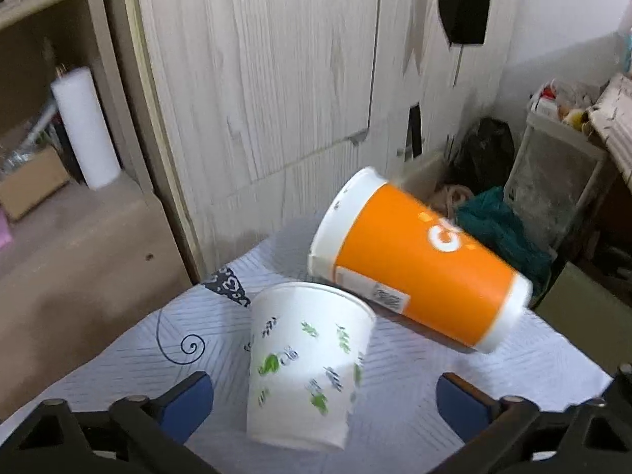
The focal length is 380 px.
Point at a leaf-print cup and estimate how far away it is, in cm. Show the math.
Position in the image: (306, 370)
Endpoints: (289, 448), (318, 283)
Span in pixels = sqrt((318 - 289)**2 + (448 - 283)**2) = 168 px
Physical span ~ 8.7 cm
Distance from the camera = focal length * physical span / span in pixels = 380 * 8.7 / 168 = 19.7 cm
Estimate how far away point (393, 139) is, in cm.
77.6
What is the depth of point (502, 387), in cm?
23.6
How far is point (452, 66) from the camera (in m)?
0.77
